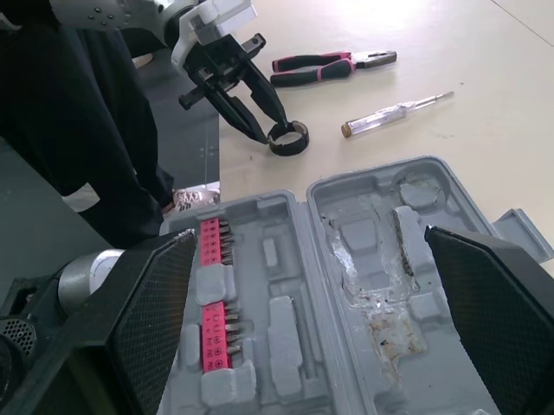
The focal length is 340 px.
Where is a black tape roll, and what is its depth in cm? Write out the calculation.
Position in the image: (295, 147)
Endpoints: (268, 143), (308, 135)
Size in pixels = √((308 - 268)² + (143 - 135)²) = 41 px
Physical size ≈ 4.0 cm
Distance from the camera = focal length × physical size / size in pixels = 340 × 4.0 / 41 = 33.2 cm
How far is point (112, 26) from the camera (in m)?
0.318
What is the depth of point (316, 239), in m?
0.257
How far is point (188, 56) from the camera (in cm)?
29.9
